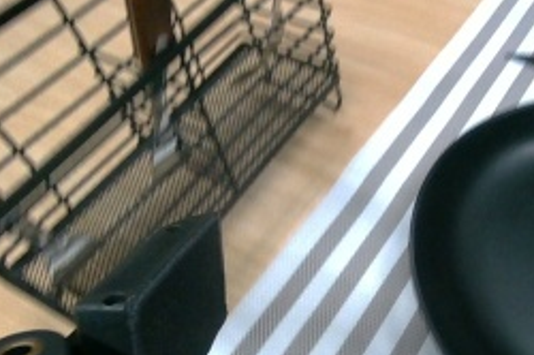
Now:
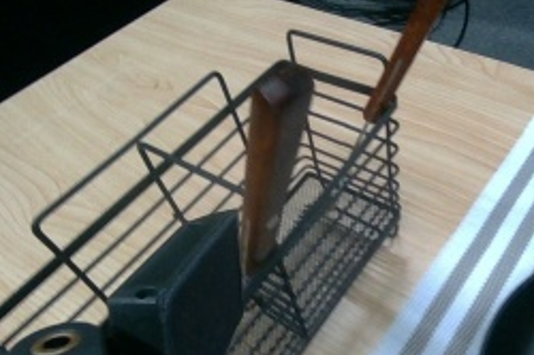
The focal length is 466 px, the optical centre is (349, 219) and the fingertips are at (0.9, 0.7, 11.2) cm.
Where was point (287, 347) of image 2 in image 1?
[216, 202]
